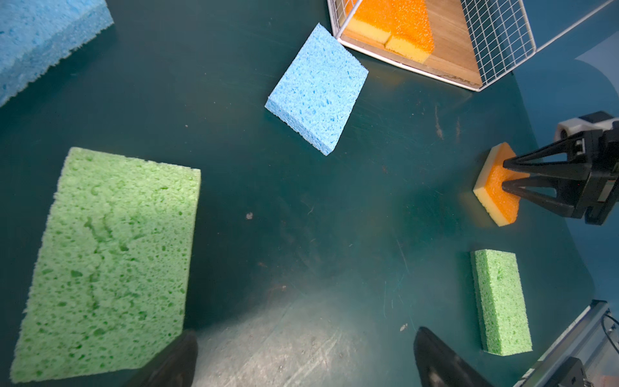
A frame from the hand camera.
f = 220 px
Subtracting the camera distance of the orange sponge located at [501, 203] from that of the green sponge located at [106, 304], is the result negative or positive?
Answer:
negative
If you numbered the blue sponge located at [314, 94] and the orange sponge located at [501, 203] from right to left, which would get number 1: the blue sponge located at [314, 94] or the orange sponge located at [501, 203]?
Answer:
the orange sponge
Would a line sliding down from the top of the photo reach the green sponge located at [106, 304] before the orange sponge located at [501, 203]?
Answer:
no
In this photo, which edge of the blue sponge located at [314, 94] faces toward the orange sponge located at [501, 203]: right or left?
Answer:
right
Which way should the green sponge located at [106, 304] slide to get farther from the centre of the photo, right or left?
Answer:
left
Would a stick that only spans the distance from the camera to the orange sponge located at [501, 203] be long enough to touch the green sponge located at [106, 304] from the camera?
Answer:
yes
